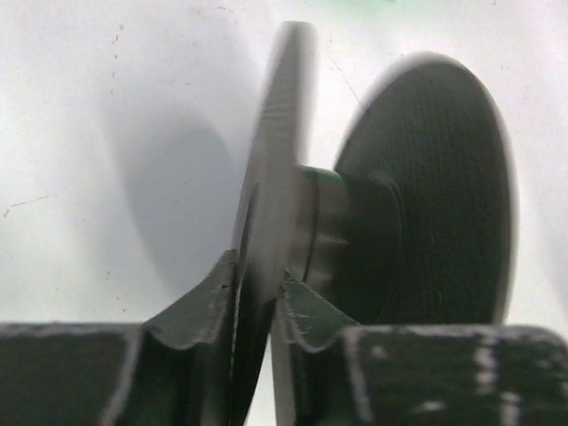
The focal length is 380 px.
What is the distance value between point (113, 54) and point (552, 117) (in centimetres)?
42.6

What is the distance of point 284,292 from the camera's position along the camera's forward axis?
0.333 feet

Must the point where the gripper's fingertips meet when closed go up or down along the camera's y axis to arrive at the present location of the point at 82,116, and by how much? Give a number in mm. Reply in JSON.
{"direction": "up", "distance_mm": 92}

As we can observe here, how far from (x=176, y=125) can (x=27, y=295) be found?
16.2 centimetres

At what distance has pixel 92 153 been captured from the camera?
274 millimetres

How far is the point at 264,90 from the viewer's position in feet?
1.061

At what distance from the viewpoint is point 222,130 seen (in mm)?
306

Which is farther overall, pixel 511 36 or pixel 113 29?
pixel 511 36

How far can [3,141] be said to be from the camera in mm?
259

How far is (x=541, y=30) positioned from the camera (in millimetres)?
428

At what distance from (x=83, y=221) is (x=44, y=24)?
16.0cm

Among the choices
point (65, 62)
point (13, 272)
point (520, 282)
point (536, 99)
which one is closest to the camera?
point (13, 272)

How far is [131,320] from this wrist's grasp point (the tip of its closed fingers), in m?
0.158

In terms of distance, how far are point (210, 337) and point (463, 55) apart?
1.363ft

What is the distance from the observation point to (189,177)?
292mm

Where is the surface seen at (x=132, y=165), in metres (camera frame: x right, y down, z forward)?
(-0.115, -0.036, 0.281)

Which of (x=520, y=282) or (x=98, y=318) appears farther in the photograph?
(x=520, y=282)

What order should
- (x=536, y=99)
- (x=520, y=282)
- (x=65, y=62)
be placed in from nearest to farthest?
(x=65, y=62) < (x=520, y=282) < (x=536, y=99)

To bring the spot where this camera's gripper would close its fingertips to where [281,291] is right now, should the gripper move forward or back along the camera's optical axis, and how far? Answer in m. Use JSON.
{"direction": "back", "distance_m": 0.046}

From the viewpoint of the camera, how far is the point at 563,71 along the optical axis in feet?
1.392

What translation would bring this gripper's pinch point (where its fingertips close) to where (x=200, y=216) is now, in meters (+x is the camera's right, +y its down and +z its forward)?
(-0.052, -0.017, 0.139)

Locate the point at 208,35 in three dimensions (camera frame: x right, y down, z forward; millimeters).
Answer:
(-65, -151, 319)

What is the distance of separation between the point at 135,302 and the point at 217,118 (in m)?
0.155

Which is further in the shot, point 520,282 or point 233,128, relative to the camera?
point 520,282

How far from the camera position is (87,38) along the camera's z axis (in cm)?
29.0

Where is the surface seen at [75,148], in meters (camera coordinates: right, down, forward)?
(-0.155, -0.048, 0.272)

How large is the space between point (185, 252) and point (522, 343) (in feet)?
0.863
